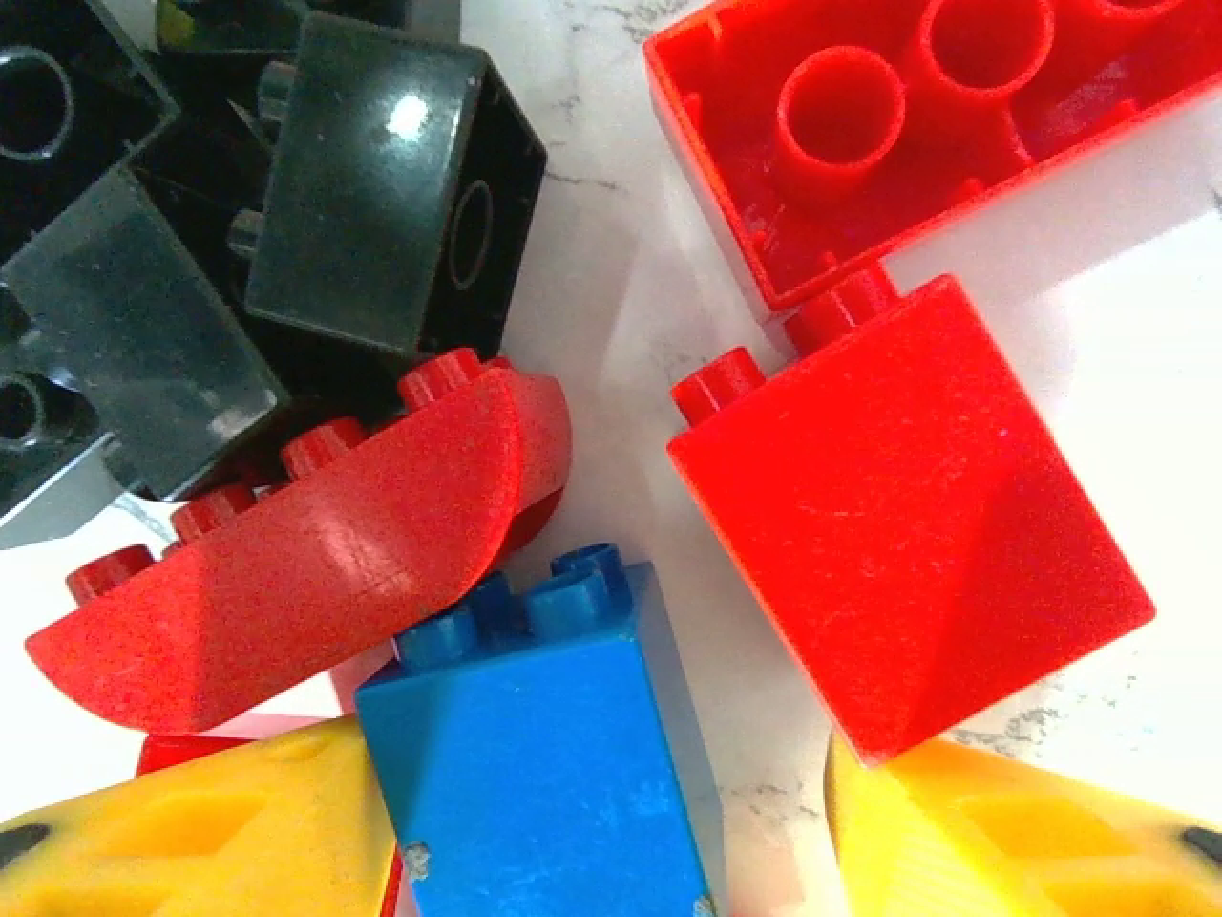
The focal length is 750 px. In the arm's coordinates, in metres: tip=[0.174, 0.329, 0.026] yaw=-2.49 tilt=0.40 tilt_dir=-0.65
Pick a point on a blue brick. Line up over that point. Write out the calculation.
Blue brick: pixel (545, 767)
Spot straight below the gripper: (615, 754)
Offset right in the image ≈ -0.005 m
Offset up in the image ≈ 0.005 m
Image right, in the arm's axes = (cos(yaw), sin(yaw)) = (cos(-2.49), sin(-2.49)) = (-0.795, -0.606)
Image up, in the arm's axes = (-sin(yaw), cos(yaw)) = (0.606, -0.795)
Move = offset right × image right + offset up × image up = -0.005 × (-0.795, -0.606) + 0.005 × (0.606, -0.795) = (0.007, -0.001) m
New position = tip + move = (0.174, 0.329) + (0.007, -0.001) = (0.181, 0.328) m
Distance to move = √(0.007² + (-0.001)²) = 0.007 m
Lined up before the move (within 0.02 m)? 0.007 < 0.02, so yes
